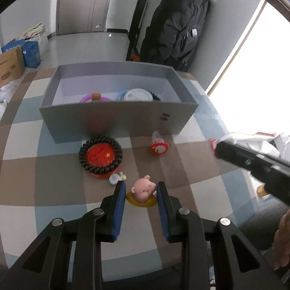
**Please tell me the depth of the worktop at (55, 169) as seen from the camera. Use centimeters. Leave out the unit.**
13.3

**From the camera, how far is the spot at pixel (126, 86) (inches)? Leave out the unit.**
8.5

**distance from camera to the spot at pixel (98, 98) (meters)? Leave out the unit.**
0.194

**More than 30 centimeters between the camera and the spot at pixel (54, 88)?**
nope

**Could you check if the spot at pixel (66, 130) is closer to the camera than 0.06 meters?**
nope

